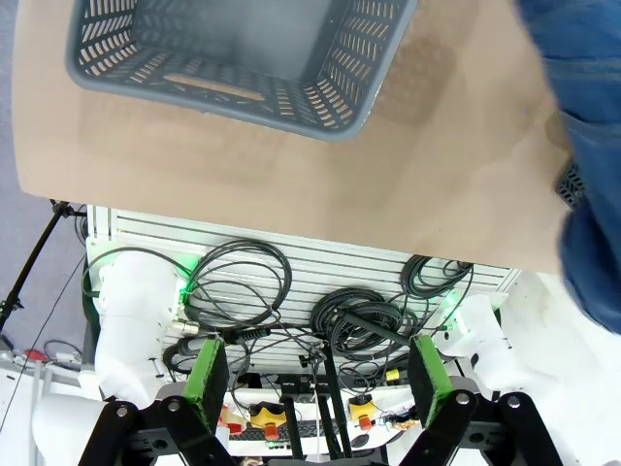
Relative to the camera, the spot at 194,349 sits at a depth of 30.7 inches.
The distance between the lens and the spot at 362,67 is 9.8 inches.
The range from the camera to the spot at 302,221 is 18.0 inches.
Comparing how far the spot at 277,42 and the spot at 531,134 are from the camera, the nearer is the spot at 277,42.
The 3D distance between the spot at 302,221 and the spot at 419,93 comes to 8.6 inches.
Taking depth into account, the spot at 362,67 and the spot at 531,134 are 13.1 inches apart.
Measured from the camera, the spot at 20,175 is 13.1 inches away.
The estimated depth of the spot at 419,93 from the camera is 14.6 inches.
